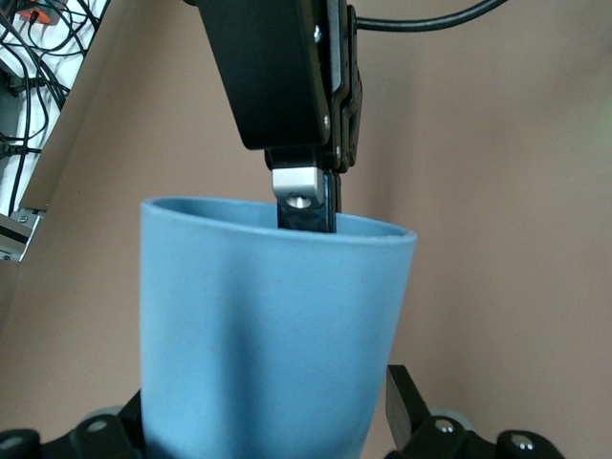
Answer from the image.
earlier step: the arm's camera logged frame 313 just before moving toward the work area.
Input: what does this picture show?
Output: it shows a blue cup in front of a tan background, with a black robot gripper coming down at its rim.
Input: depth of the cup at 273,335
Roughly is fine. Reply in plain English.
Output: Roughly 4 inches.
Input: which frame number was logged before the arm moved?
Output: it was frame 313.
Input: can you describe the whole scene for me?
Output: a light blue cup fills the middle of the view, with a black and silver robot gripper reaching down at its rim from above. two black jaw-like parts show at the bottom corners, and the background is a plain tan surface. in the top left corner there's a bunch of black cables against something white.
